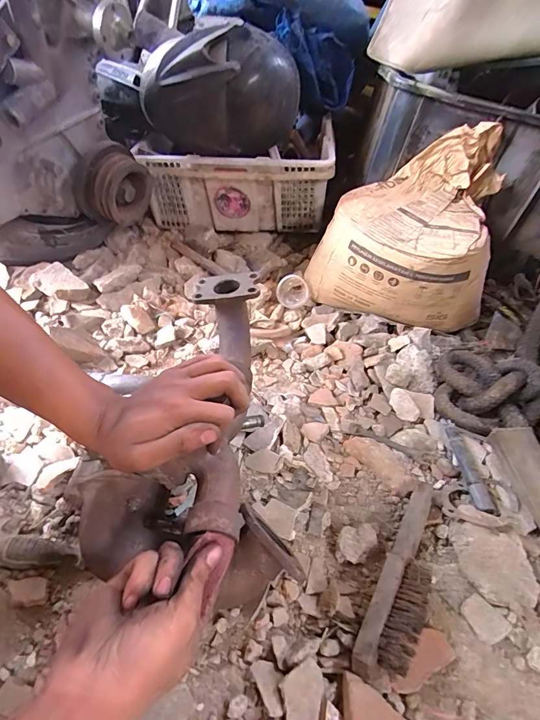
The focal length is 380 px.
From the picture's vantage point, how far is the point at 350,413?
621 mm

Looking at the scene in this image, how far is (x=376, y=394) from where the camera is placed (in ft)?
2.159

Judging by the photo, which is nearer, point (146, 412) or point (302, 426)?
point (146, 412)

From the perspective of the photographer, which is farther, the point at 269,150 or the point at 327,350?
the point at 269,150

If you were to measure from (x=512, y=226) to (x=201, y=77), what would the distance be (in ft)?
2.409

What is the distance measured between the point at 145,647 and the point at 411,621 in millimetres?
255

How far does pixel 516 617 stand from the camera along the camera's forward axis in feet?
1.342

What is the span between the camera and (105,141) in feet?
2.432

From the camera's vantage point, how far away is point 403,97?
2.390 ft

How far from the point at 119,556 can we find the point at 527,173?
977 mm

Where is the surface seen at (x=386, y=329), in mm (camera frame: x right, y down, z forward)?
(235, -62, 771)

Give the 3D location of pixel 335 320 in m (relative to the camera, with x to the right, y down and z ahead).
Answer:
(0.134, -0.080, 0.776)

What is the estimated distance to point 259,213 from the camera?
0.954 m

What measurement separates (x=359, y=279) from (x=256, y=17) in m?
0.587

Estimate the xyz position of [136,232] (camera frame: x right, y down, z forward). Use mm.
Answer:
(-342, -327, 977)

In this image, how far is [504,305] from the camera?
87.2 centimetres

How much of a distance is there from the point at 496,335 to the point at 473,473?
350mm

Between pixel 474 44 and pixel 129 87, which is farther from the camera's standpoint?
pixel 129 87

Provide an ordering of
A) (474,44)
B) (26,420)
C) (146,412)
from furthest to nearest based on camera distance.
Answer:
(474,44) > (26,420) > (146,412)

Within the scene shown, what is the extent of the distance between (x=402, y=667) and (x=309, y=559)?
0.133 metres

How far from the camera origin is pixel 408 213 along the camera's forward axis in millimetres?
702

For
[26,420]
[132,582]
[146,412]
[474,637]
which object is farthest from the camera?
[26,420]

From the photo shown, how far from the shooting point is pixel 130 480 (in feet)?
1.228
